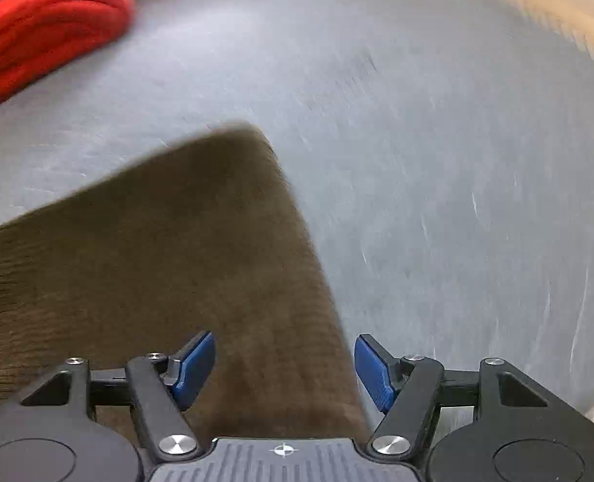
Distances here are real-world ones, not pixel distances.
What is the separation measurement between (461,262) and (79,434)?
25.4cm

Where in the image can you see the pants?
[173, 245]

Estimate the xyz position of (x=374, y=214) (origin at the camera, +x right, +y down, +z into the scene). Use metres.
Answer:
(0.061, -0.022, 0.284)

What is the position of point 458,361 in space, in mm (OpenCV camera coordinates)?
(101, 74, 202)

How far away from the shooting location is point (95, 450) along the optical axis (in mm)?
49

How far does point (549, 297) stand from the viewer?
216 millimetres

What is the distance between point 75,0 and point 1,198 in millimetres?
491

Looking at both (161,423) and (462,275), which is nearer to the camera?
(161,423)

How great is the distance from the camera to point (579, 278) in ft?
0.72

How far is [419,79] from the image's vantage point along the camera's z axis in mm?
402

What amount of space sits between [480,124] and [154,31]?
723mm

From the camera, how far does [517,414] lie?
0.196ft

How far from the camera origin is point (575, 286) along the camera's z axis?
0.22 meters

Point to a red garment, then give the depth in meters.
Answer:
(32,31), 0.544 meters

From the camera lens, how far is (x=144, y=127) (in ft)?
1.37

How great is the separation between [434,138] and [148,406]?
1.116 feet

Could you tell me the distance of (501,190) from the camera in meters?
0.28

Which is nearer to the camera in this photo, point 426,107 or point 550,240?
point 550,240

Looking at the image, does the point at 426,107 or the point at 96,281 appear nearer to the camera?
the point at 96,281
